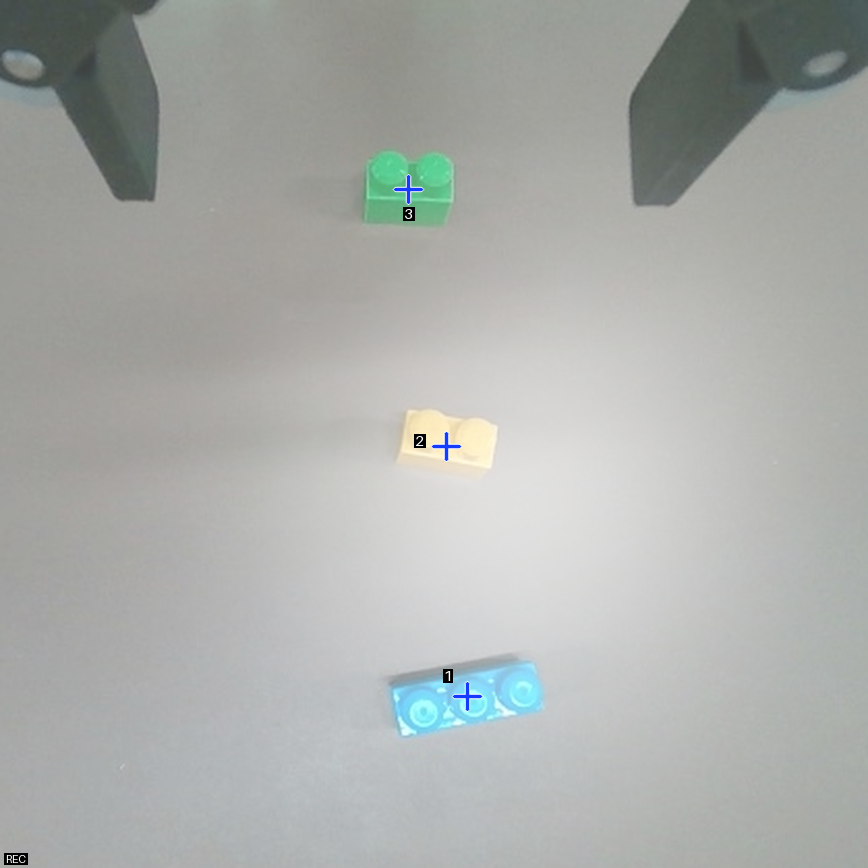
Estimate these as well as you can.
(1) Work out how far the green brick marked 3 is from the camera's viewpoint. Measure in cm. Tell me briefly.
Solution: Looks like 58.0 cm.
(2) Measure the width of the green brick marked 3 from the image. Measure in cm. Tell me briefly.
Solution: Close to 6.5 cm.
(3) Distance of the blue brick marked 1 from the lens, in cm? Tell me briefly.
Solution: Its depth is about 50.8 cm.
